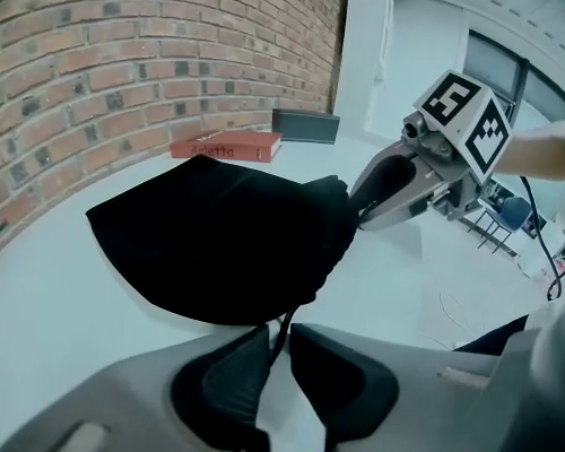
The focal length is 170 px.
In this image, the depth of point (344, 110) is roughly 43.4 inches.
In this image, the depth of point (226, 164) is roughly 12.0 inches.
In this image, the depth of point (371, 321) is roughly 4.5 inches.
